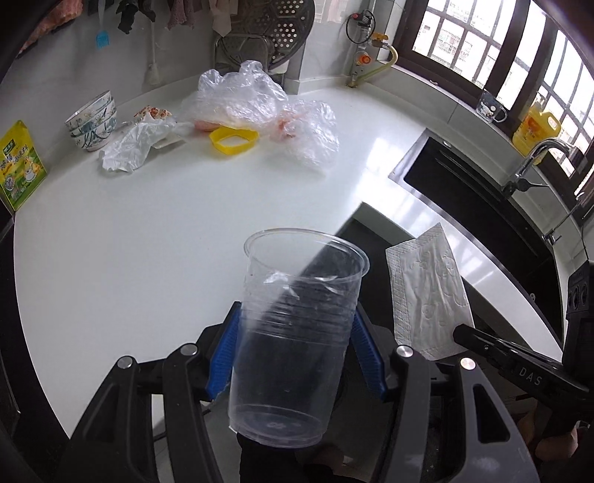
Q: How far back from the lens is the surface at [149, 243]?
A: 21.8 cm
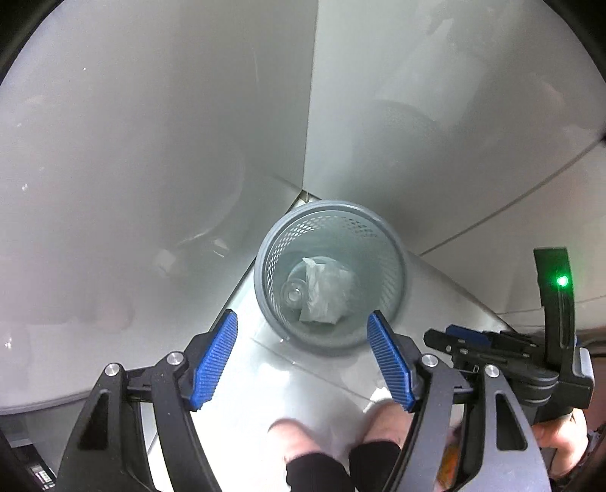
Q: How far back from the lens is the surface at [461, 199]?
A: 31.5 cm
